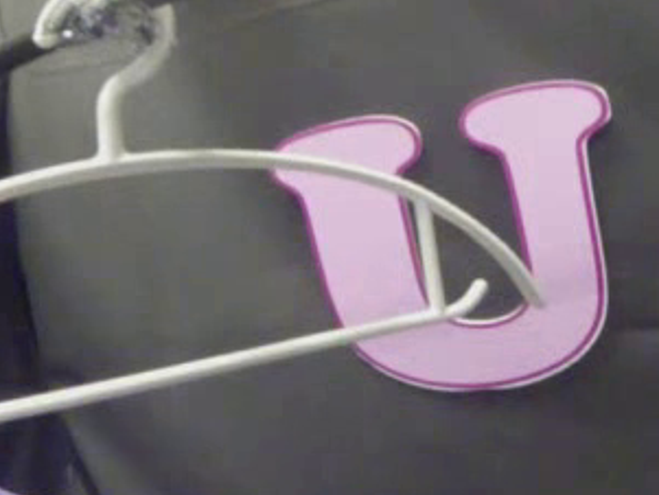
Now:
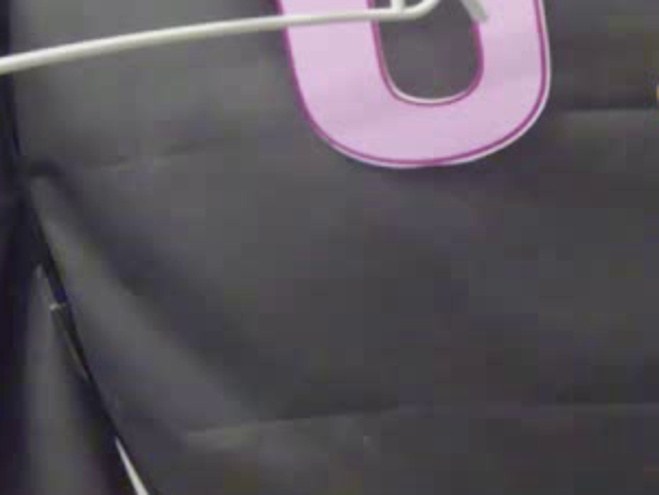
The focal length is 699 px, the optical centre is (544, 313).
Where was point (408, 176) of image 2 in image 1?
[459, 399]
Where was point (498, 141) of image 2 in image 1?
[553, 365]
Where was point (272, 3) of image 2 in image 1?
[299, 215]
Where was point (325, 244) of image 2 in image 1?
[374, 465]
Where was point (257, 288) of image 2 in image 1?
out of view
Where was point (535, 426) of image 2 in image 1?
out of view
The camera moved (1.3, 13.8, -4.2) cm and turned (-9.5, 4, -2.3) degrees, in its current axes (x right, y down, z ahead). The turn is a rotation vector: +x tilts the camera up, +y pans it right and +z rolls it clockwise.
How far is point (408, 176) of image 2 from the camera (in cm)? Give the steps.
In image 1: (459, 399)
Lens distortion: too large to triangulate
Depth ≈ 69.9 cm
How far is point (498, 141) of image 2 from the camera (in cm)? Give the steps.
In image 1: (553, 365)
Lens distortion: too large to triangulate
Depth ≈ 67.9 cm
